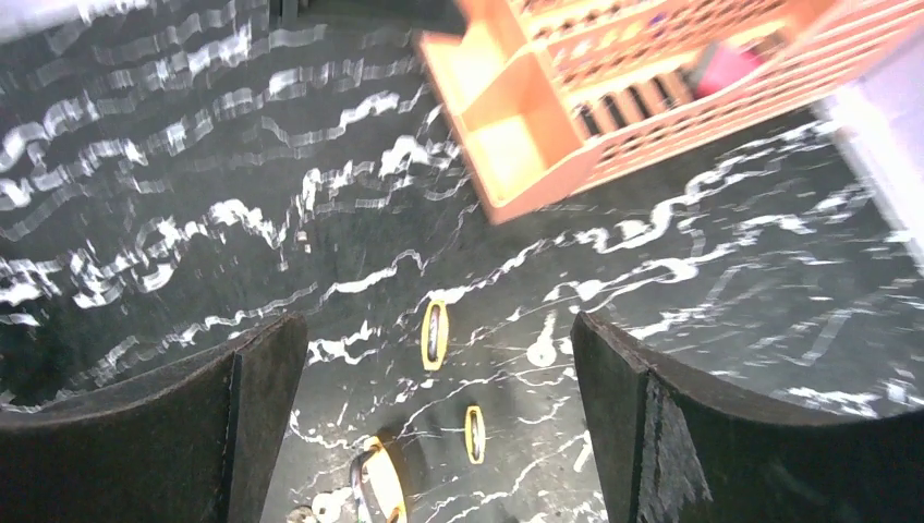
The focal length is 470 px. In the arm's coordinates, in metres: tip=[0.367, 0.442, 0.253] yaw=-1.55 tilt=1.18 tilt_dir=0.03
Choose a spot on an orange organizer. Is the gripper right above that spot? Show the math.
Orange organizer: pixel (559, 51)
Spot straight below the gripper: (456, 377)
Offset right in the picture ≈ 0.079 m
Offset up in the picture ≈ 0.217 m
Picture right, in the arm's axes = (cos(yaw), sin(yaw)) = (cos(-1.55), sin(-1.55)) = (0.021, -1.000)
Picture up, in the arm's axes = (-sin(yaw), cos(yaw)) = (1.000, 0.021)
Move = offset right * picture right + offset up * picture up = 0.079 * (0.021, -1.000) + 0.217 * (1.000, 0.021) = (0.219, -0.074) m
Goal = tip + move = (0.367, 0.442) + (0.219, -0.074) = (0.586, 0.368) m
Distance to move = sqrt(0.219^2 + (-0.074)^2) = 0.231 m
Lined up (within 0.02 m)? 0.231 >= 0.02, so no
